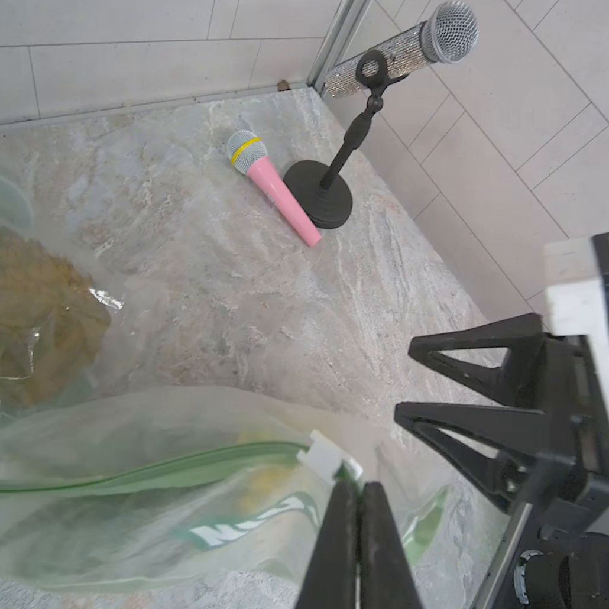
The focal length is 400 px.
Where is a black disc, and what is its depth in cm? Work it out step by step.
Location: (326, 206)
Edge pixels: (299, 161), (344, 223)
Span in the image = sqrt((344 - 299)^2 + (223 - 161)^2) = 77 px
Real span: about 11.3 cm
Depth = focal length * real span / span in the image = 400 * 11.3 / 77 = 58.7 cm
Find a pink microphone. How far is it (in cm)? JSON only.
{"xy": [247, 152], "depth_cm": 52.8}
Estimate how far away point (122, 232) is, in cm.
43.6
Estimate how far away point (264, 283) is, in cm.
49.7
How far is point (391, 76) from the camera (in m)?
0.46
